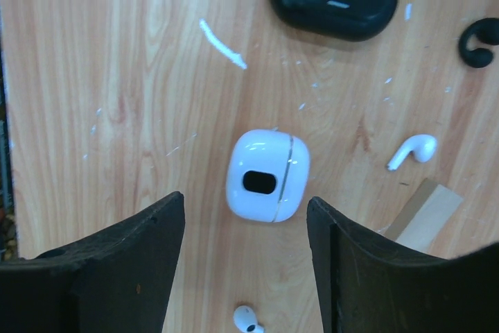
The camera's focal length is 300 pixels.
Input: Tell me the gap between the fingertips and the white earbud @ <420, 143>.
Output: The gap between the jaw tips and the white earbud @ <420, 143> is about 11.7cm.
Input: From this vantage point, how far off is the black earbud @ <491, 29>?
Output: Measured from the camera, the black earbud @ <491, 29> is 16.5cm away.
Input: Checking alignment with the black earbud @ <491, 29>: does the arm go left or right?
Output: For alignment with the black earbud @ <491, 29>, the direction of travel is right.
